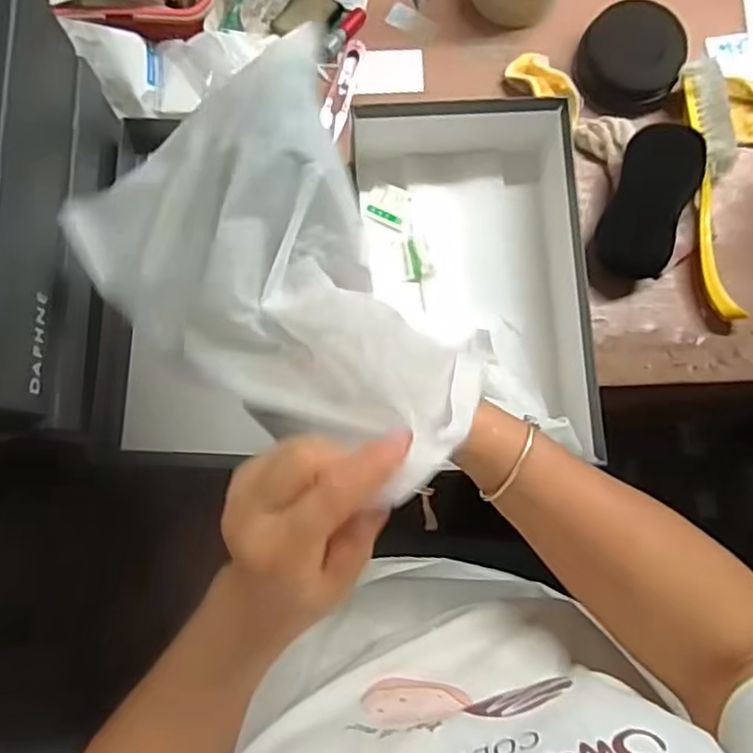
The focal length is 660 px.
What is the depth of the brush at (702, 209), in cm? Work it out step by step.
Edges: (684, 74), (739, 323)
Physical span parallel to the image plane ≈ 22.3 cm
Apparent span = √((739 − 684)² + (323 − 74)²) = 255 px
Depth = focal length × physical span ÷ apparent span = 660 × 22.3 ÷ 255 = 57.7 cm
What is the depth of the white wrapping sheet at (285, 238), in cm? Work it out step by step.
Edges: (176, 128), (446, 465)
Physical span parallel to the image plane ≈ 23.7 cm
Apparent span = √((446 − 176)² + (465 − 128)²) = 432 px
Depth = focal length × physical span ÷ apparent span = 660 × 23.7 ÷ 432 = 36.2 cm
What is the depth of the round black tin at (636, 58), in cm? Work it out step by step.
Edges: (629, 0), (629, 117)
Physical span parallel to the image plane ≈ 11.0 cm
Apparent span = 117 − 0 = 117 px
Depth = focal length × physical span ÷ apparent span = 660 × 11.0 ÷ 117 = 62.1 cm
